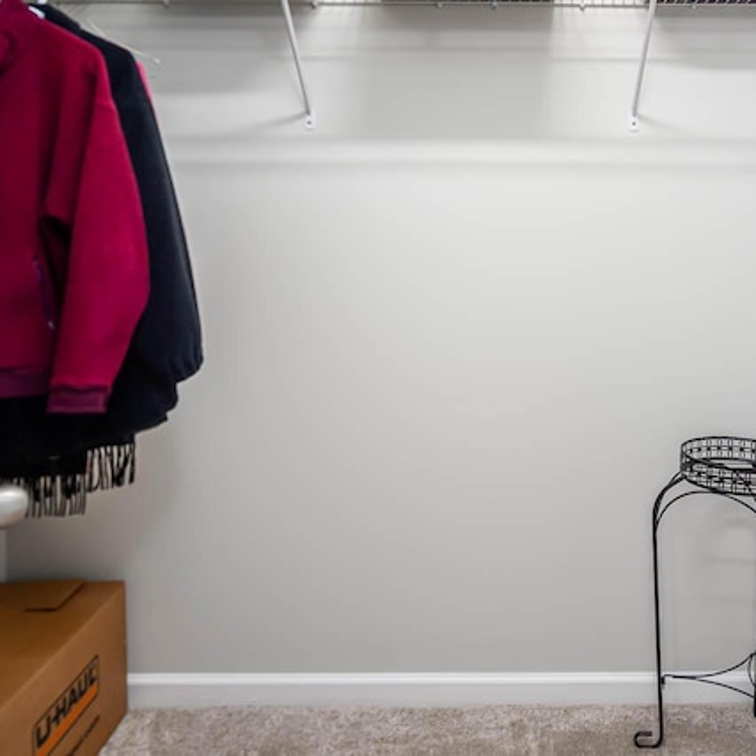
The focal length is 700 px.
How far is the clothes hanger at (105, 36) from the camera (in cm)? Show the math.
Edges: (79, 19), (159, 64)
Physical size ≈ 24.7 cm
Size in the image = √((159 − 79)² + (64 − 19)²) = 92 px
Depth = focal length × physical size ÷ size in the image = 700 × 24.7 ÷ 92 = 187.9 cm
